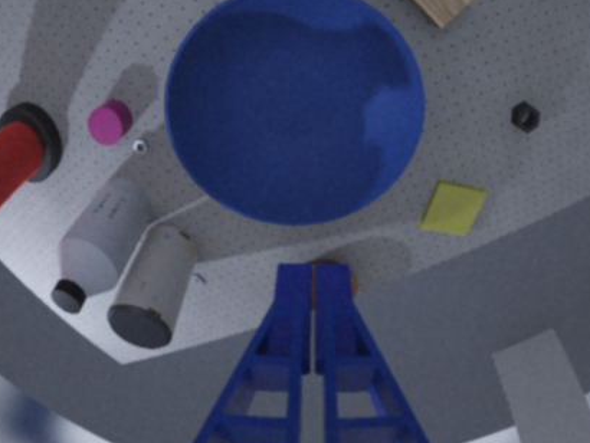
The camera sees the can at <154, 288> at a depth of 11.6in.
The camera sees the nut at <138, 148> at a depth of 12.2in.
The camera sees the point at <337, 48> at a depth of 9.8in.
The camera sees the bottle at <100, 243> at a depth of 10.4in.
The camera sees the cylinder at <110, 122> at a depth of 10.8in.
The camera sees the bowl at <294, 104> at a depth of 11.1in.
